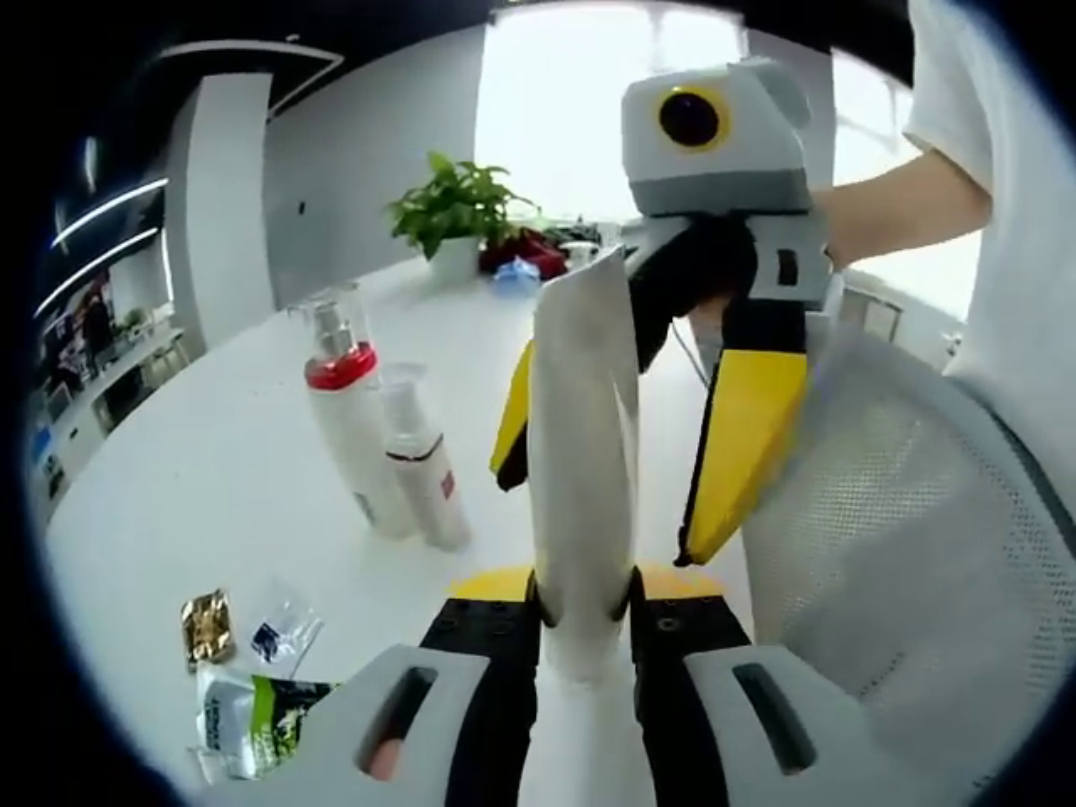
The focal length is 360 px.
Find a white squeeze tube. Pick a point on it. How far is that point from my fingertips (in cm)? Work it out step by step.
Where the fingertips would meet: pixel (565, 551), depth ≈ 12.4 cm
White squeeze tube: pixel (584, 365), depth ≈ 7.0 cm
Forward = object depth - fingertip depth = 7.0 - 12.4 = -5.4 cm
Right of the fingertips ≈ 0.5 cm
Down from the fingertips ≈ -6.0 cm
Total distance = sqrt(forward^2 + right^2 + down^2) = sqrt((-5.4)^2 + 0.5^2 + (-6.0)^2) = 8.1 cm
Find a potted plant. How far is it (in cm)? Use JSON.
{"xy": [446, 217], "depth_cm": 71.9}
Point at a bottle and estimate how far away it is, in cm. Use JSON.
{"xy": [416, 453], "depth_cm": 16.6}
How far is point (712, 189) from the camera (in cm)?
11.2
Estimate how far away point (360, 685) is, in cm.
4.5
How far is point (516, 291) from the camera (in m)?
0.775
